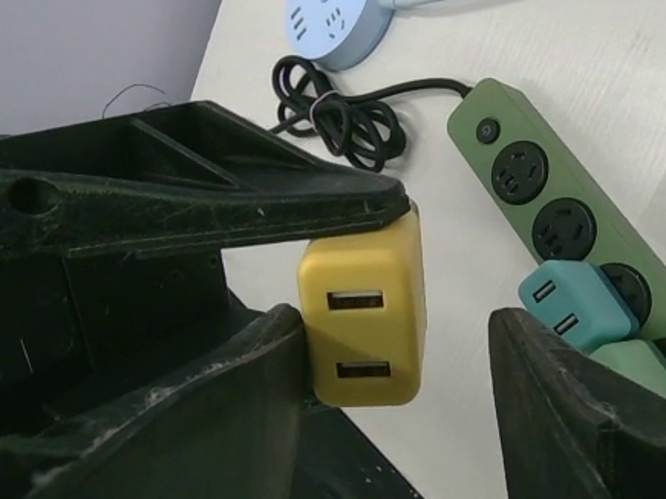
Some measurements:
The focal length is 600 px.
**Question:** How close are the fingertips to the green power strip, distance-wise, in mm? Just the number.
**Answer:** 189

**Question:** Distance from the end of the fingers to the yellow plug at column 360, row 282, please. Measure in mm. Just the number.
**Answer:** 23

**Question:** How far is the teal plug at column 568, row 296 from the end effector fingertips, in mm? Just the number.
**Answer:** 132

